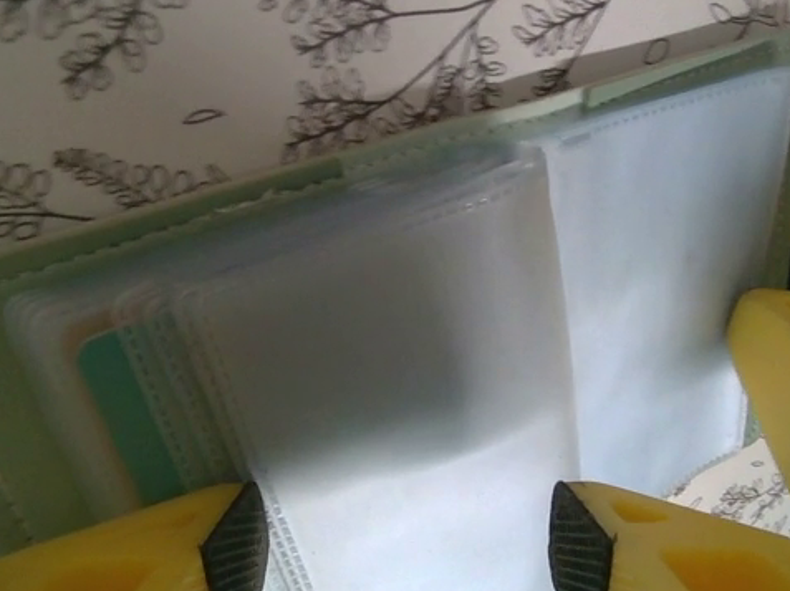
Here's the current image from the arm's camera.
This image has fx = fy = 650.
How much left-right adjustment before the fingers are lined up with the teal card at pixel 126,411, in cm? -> Estimate: 3.9 centimetres left.
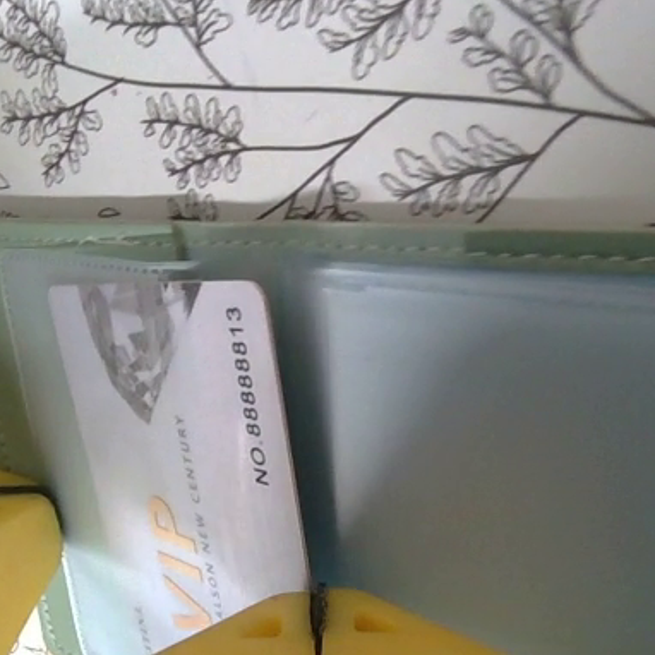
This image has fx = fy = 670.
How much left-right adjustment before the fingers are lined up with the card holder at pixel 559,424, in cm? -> Estimate: 2.8 centimetres right.
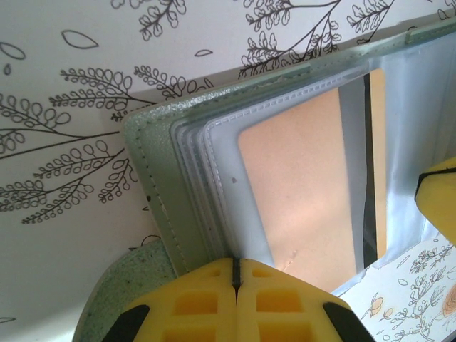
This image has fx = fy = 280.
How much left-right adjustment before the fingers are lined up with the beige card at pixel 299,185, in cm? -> Estimate: 2.1 centimetres right.
